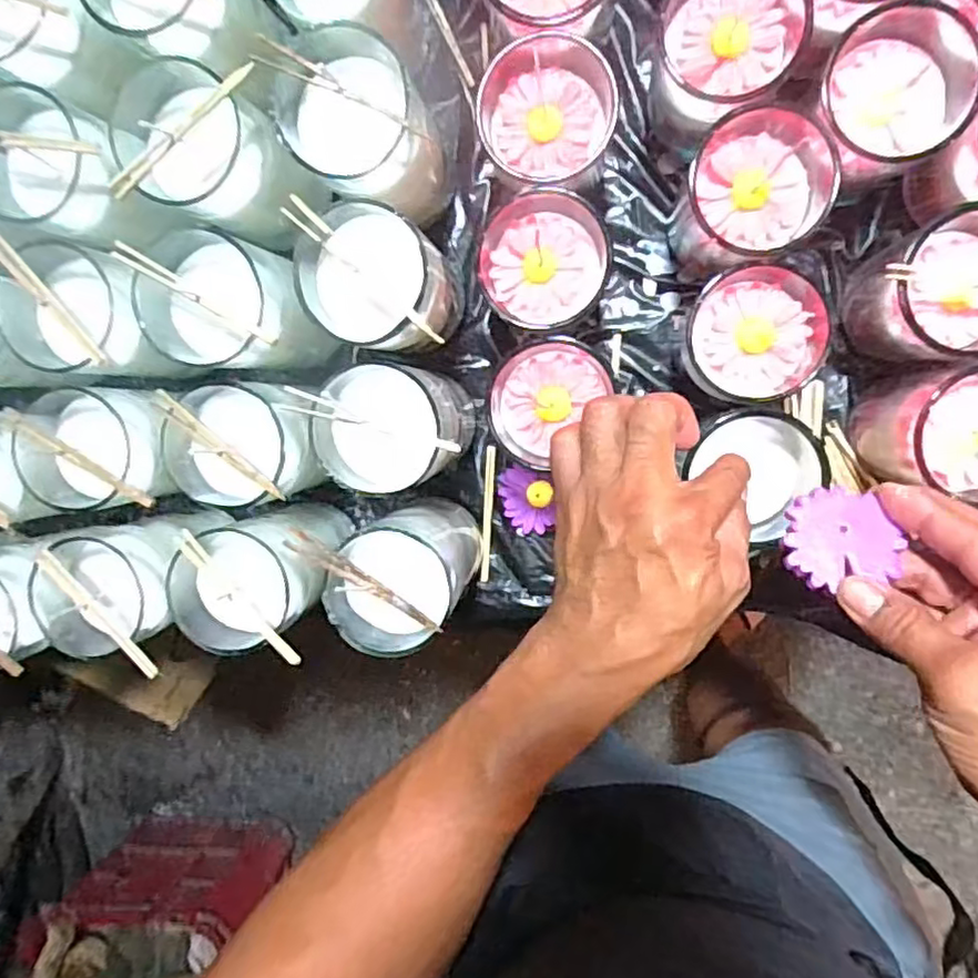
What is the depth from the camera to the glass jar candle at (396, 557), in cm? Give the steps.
Opposite edges: (400, 509), (400, 656)
True size parallel to the image plane ~ 8.7 cm
Size in pixels = 656 - 509 = 147 px
Focal length ~ 700 px
Distance from the camera = focal length * true size / size in pixels = 700 * 8.7 / 147 = 41.4 cm
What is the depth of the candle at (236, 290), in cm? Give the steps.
Opposite edges: (149, 339), (337, 340)
True size parallel to the image plane ~ 11.0 cm
Size in pixels = sqrt((337 - 149)**2 + (340 - 339)**2) = 188 px
Distance from the camera = focal length * true size / size in pixels = 700 * 11.0 / 188 = 41.0 cm
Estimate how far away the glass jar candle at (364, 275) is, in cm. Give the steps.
Opposite edges: (295, 276), (454, 276)
True size parallel to the image plane ~ 9.0 cm
Size in pixels = 454 - 295 = 159 px
Distance from the camera = focal length * true size / size in pixels = 700 * 9.0 / 159 = 39.6 cm
